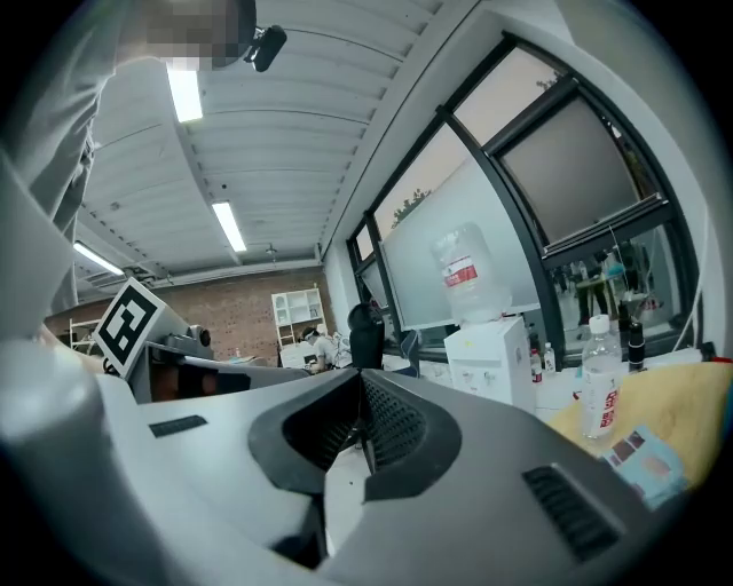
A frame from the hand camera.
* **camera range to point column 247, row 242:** 2.89 metres
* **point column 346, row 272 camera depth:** 3.37 metres
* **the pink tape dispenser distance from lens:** pink tape dispenser not visible
